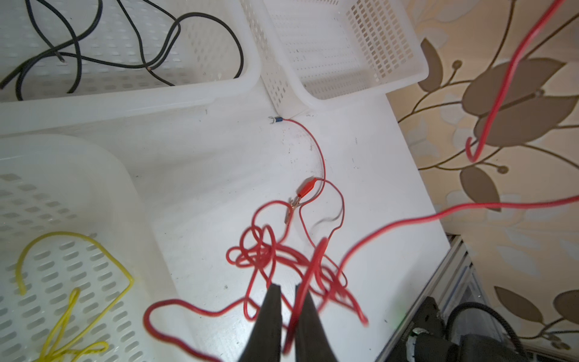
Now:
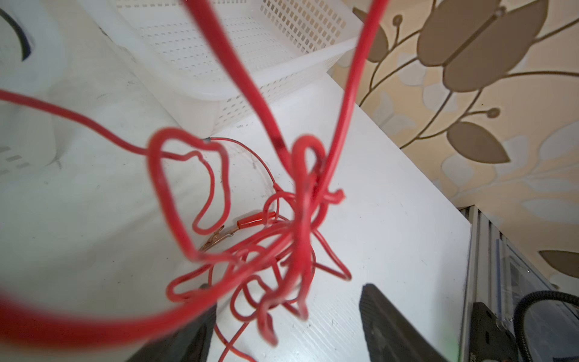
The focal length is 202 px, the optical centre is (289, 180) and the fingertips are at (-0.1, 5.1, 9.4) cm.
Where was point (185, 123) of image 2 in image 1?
[280, 106]
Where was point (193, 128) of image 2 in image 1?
[282, 111]
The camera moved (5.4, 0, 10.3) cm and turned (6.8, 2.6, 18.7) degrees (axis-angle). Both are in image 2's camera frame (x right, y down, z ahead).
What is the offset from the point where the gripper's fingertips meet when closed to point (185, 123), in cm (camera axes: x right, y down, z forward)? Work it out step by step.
In image 1: (280, 106)
Lens distortion: small
With the camera's turn undone = (280, 106) rotated by (-6.8, -2.6, -18.7) degrees = (253, 139)
Disparity in x = 253 − 185 = 68 px
Pixels from centre = 253 − 289 = -36 px
Depth = (focal length × move right − pixels from centre × move ahead) ÷ disparity = (202 × 5.4 − (-36) × 10.3) ÷ 68 = (1090.8 − (-370.8)) ÷ 68 = 1461.6 ÷ 68 = 21.5 cm
Right of the camera ≈ -11.0 cm
Down from the camera ≈ -5.6 cm
Offset = (right, down, depth) − fingertips = (-11.0, -5.6, 21.5) − (-0.1, 5.1, 9.4) = (-10.9, -10.7, 12.1) cm
Would the fingertips close on that exact spot? no
